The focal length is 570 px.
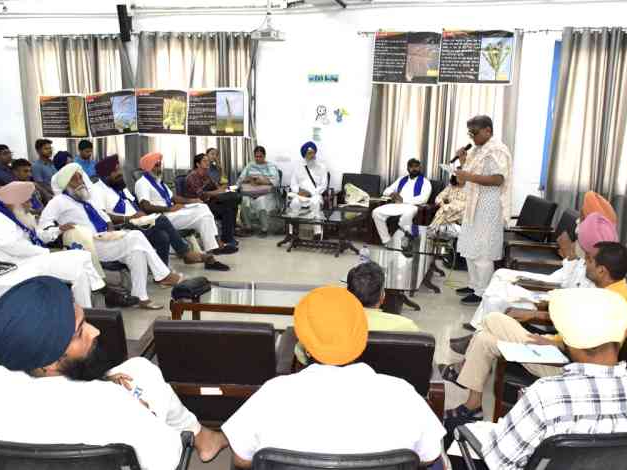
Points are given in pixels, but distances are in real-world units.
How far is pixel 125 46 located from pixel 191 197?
9.64 feet

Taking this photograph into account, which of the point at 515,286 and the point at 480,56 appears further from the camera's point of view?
the point at 480,56

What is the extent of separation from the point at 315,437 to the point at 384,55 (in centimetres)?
648

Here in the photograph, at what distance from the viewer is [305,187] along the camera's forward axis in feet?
25.1

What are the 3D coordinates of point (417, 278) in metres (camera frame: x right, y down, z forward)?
(0.91, 0.38, 5.00)

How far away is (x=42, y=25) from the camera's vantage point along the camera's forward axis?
838 cm

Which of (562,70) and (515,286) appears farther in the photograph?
(562,70)

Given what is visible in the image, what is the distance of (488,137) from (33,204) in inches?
179

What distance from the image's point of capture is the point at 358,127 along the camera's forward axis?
7779 mm

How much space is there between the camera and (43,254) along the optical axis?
4.28 m

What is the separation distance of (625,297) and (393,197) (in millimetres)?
4376

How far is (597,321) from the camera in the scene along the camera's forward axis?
1.84 m

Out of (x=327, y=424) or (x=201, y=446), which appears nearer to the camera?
(x=327, y=424)

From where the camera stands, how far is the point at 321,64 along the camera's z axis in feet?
25.5

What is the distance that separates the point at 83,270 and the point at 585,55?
19.6ft

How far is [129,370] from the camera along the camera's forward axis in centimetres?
196

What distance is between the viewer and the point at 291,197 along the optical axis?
296 inches

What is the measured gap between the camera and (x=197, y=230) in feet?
20.9

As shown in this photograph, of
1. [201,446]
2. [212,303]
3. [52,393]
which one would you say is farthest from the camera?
[212,303]

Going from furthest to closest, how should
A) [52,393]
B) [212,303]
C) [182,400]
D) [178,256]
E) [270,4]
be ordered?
[270,4], [178,256], [212,303], [182,400], [52,393]

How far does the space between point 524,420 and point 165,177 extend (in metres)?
7.39

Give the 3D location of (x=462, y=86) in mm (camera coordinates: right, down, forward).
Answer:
(1859, -1856, 7158)

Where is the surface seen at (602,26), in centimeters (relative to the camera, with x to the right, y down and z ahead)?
(331, -239, 663)
